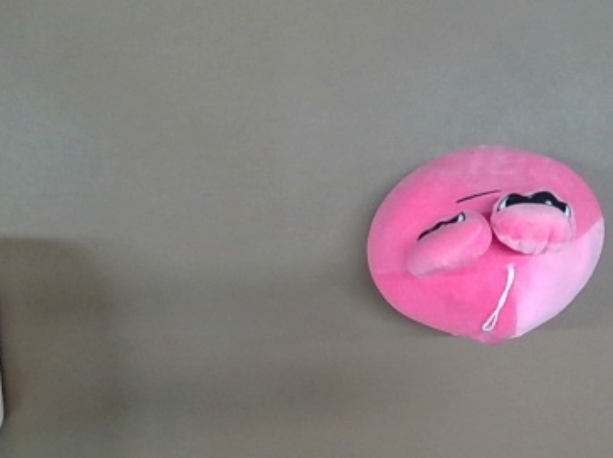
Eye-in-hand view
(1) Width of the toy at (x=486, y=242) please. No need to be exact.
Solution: About 178 millimeters, judging by the image.
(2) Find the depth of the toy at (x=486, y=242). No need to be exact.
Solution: Somewhere near 430 millimeters.
